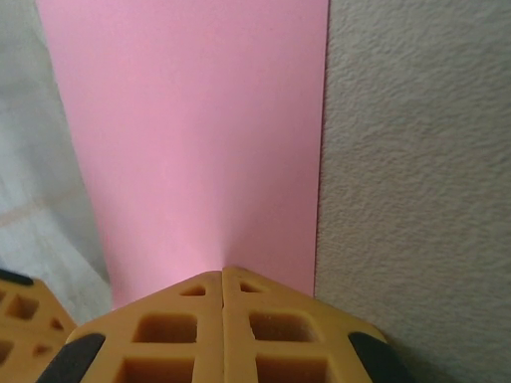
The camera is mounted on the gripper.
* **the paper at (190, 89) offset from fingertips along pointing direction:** 0.2in
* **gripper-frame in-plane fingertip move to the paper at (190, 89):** left by 0.3in / up by 1.9in
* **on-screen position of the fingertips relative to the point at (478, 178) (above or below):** below
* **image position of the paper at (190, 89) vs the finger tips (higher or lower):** higher
